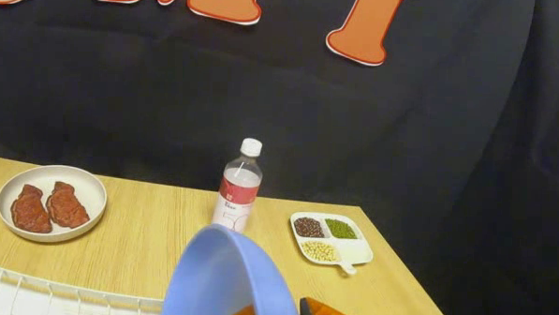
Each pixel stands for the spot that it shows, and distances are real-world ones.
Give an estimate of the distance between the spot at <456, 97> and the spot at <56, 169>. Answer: Just about 35.4 in.
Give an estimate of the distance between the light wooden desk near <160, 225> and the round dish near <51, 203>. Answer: Just about 7.4 in.
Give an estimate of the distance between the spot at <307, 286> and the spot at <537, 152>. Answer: Just about 27.5 in.
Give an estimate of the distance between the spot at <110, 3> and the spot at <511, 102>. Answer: Just about 39.0 in.
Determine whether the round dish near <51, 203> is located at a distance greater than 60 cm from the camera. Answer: no
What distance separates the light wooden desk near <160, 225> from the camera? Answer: Looks like 18.1 in.
